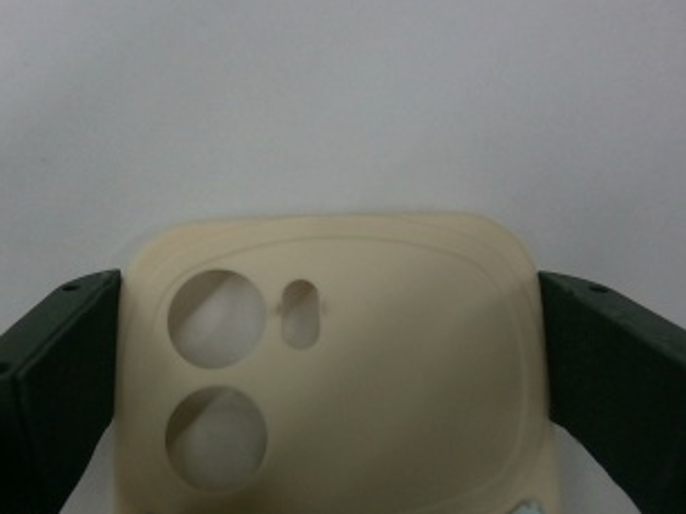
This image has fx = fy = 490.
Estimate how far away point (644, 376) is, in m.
0.067
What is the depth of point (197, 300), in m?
0.089
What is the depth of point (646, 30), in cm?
11.4
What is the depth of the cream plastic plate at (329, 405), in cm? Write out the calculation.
Actual span ≈ 7.5 cm
Opposite edges: (119, 372), (544, 372)
Span in pixels = 544 - 119 = 425 px
Distance = focal length * actual span / span in pixels = 490 * 7.5 / 425 = 8.6 cm
